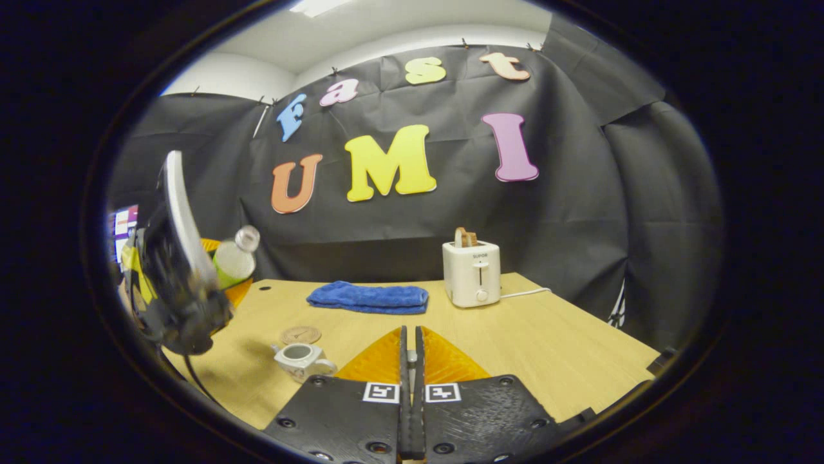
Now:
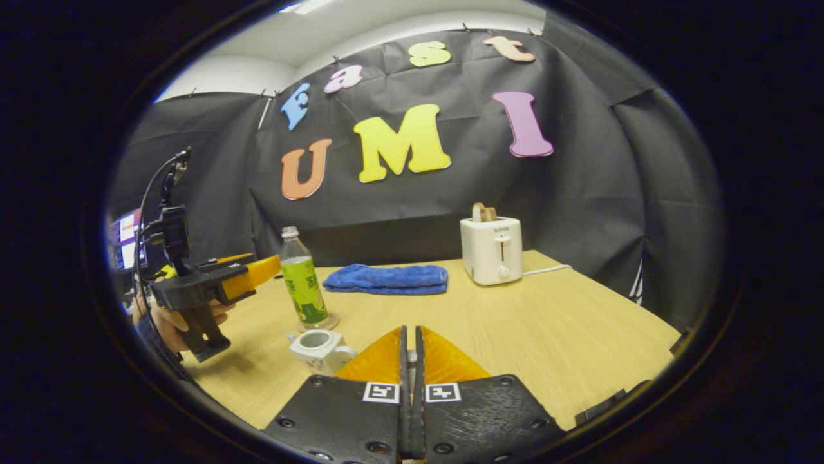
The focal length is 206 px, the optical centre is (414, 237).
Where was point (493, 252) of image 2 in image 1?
[471, 277]
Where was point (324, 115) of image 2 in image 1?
[317, 129]
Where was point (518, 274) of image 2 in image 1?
[496, 297]
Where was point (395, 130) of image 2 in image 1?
[384, 150]
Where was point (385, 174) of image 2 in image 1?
[372, 195]
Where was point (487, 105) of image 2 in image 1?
[477, 127]
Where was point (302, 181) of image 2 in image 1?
[292, 195]
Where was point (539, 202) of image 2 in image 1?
[522, 225]
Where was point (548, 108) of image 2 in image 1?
[537, 130]
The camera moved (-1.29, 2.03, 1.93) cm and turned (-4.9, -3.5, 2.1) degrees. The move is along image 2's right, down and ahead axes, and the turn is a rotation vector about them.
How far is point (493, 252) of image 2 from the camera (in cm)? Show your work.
In image 1: (471, 277)
Lens distortion: small
With the camera's turn undone = (471, 277) rotated by (4.9, 3.5, -2.1) degrees = (485, 257)
Disparity in x = 485 − 493 = -8 px, too small to triangulate
Depth by eye ≈ 43.7 cm
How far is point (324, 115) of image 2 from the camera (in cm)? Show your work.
In image 1: (317, 129)
Lens distortion: too large to triangulate
Depth by eye ≈ 81.0 cm
